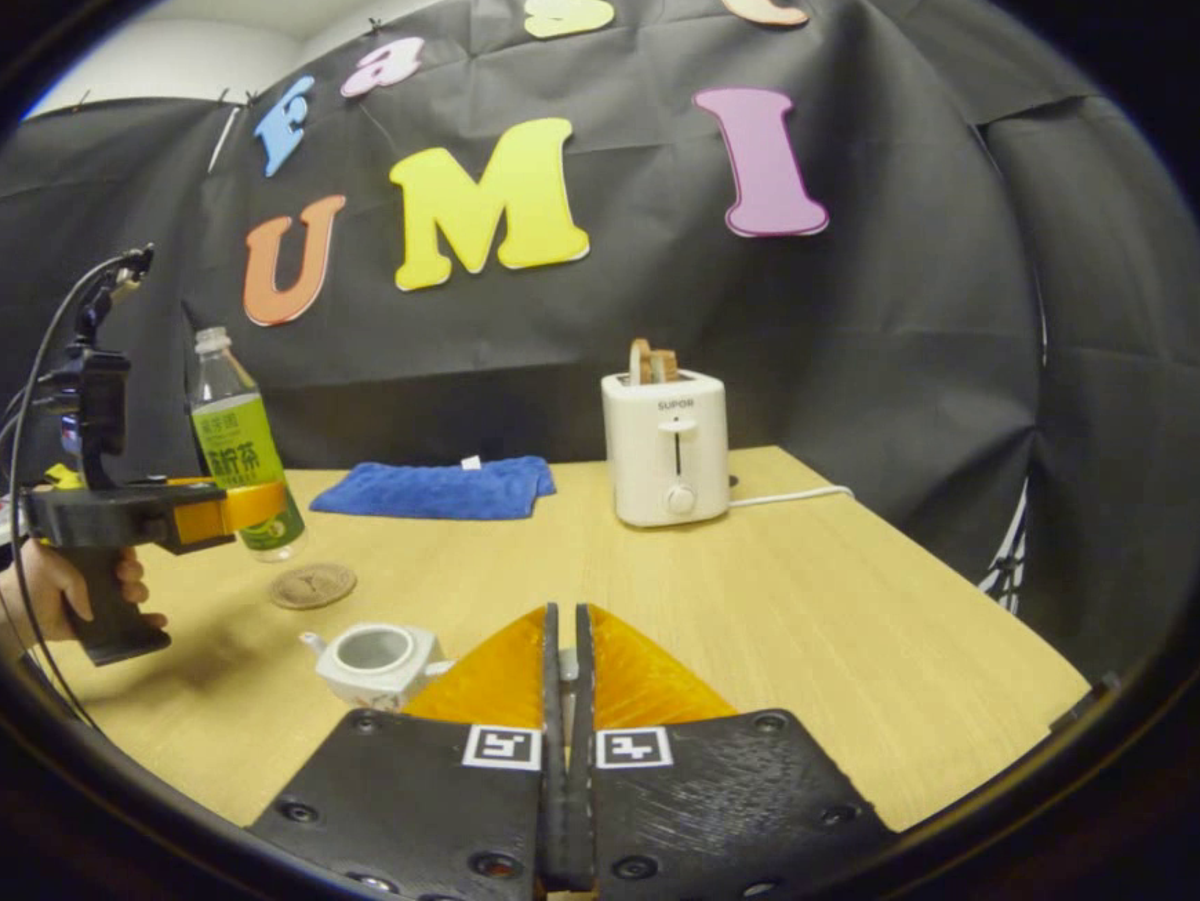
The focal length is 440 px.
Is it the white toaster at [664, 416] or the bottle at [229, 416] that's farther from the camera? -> The white toaster is the more distant one.
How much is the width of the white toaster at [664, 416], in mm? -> About 122 millimetres, judging by the image.
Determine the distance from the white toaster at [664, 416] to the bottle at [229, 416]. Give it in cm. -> roughly 36.4 centimetres
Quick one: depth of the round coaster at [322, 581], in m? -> The camera is 0.337 metres from the round coaster at [322, 581].
